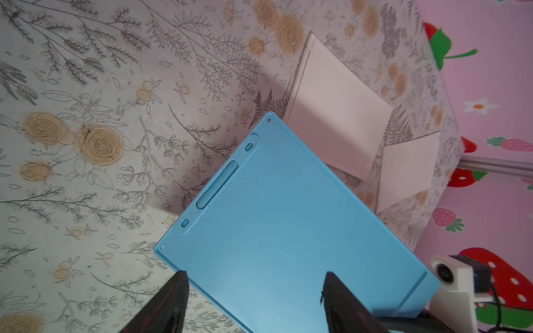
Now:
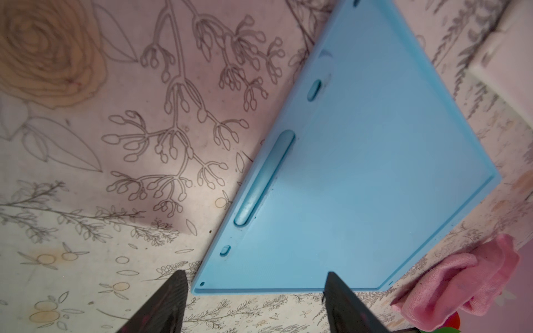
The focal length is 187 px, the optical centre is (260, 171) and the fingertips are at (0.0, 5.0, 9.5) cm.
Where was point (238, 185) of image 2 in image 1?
[174, 197]
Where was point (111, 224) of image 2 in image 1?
[111, 215]
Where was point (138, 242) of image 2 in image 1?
[121, 226]
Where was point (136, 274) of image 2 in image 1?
[117, 247]
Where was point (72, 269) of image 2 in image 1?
[86, 240]
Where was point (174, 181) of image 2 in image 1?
[143, 194]
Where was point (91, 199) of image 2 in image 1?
[105, 201]
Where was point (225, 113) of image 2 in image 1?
[166, 165]
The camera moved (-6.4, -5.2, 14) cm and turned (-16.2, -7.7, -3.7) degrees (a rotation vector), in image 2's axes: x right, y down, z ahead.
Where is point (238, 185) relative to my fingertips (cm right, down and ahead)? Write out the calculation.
Match in image 1: (174, 197)
Lens distortion: small
Corrected for the turn = (174, 197) rotated by (16.2, 7.7, 3.7) degrees = (203, 139)
Parallax in y = 139 - 185 = -46 px
Pixels from centre = 139 - 171 = -32 px
Depth = (focal length * move down - pixels from centre * move ahead) / parallax = (187 * (-5.2) - (-32) * 14) / (-46) = (-972.4 - (-448)) / (-46) = -524.4 / (-46) = 11.4 cm
Right of the camera = (x - centre x) * depth / focal length = (238 - 260) * 11.4 / 187 = -1.3 cm
Down from the camera = (y - centre y) * depth / focal length = (185 - 171) * 11.4 / 187 = 0.9 cm
Offset = (right, down, depth) - fingertips = (-1.3, 0.9, 11.4) - (0.0, 5.0, 9.5) = (-1.3, -4.1, 1.9) cm
Would closing now pinch that exact spot? no
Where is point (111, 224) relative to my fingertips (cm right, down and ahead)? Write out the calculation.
Match in image 1: (111, 215)
Lens distortion: small
Corrected for the turn = (111, 215) rotated by (16.2, 7.7, 3.7) degrees = (150, 152)
Parallax in y = 152 - 224 = -72 px
Pixels from centre = 152 - 171 = -19 px
Depth = (focal length * move down - pixels from centre * move ahead) / parallax = (187 * (-5.2) - (-19) * 14) / (-72) = (-972.4 - (-266)) / (-72) = -706.4 / (-72) = 9.8 cm
Right of the camera ≈ -7.9 cm
Down from the camera ≈ 2.6 cm
Offset = (right, down, depth) - fingertips = (-7.9, 2.6, 9.8) - (0.0, 5.0, 9.5) = (-7.9, -2.4, 0.3) cm
Would closing now pinch that exact spot? no
